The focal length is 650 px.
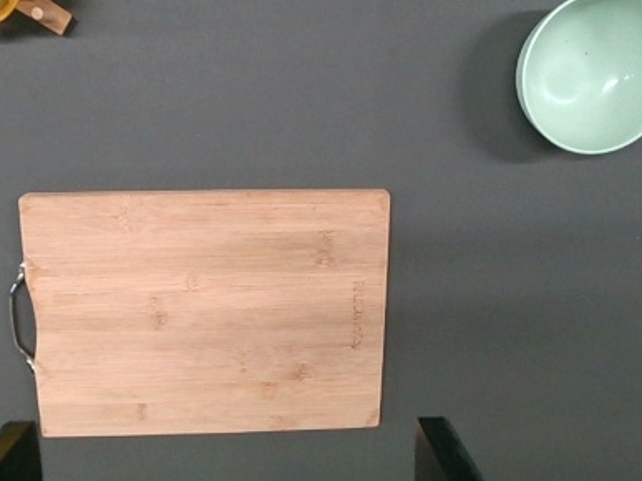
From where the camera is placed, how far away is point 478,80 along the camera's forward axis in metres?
0.587

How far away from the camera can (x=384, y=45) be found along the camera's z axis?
22.32 inches

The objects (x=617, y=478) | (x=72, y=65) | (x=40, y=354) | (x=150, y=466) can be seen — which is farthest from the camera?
(x=617, y=478)

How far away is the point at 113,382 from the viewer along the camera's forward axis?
0.607 meters

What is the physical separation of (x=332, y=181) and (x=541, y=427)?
0.345m

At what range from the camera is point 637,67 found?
1.896 ft

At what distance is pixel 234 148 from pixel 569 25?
1.028 ft

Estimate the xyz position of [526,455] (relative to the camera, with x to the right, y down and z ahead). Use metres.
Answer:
(0.214, 0.225, 0.700)

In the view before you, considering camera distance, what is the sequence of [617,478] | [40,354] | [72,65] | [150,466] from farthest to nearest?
1. [617,478]
2. [150,466]
3. [40,354]
4. [72,65]

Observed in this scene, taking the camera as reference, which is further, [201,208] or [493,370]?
[493,370]

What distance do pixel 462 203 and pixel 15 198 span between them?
0.410m

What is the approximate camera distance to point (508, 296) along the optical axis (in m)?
0.648

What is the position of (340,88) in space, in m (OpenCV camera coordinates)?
(0.017, -0.136, 0.572)

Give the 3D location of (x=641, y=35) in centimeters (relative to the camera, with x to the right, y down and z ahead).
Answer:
(27.2, -17.6, 56.3)

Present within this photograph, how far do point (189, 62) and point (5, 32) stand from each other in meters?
0.158

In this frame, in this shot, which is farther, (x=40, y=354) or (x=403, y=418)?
(x=403, y=418)

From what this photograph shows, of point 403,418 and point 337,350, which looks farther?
point 403,418

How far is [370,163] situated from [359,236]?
0.068m

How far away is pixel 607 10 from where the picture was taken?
1.832ft

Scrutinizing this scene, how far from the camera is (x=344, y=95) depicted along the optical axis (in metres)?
0.574

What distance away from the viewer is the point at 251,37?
549mm

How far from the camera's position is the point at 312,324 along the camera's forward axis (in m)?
0.615

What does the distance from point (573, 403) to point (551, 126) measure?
0.295 metres
